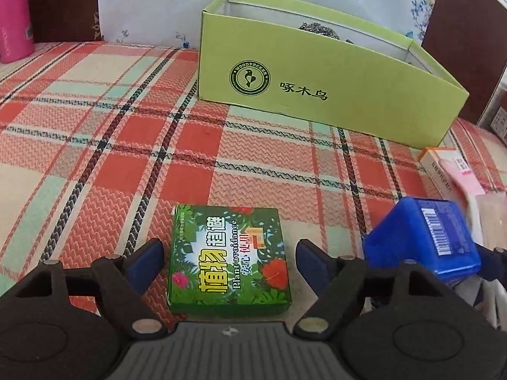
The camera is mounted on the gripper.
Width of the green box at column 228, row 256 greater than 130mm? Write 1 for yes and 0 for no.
0
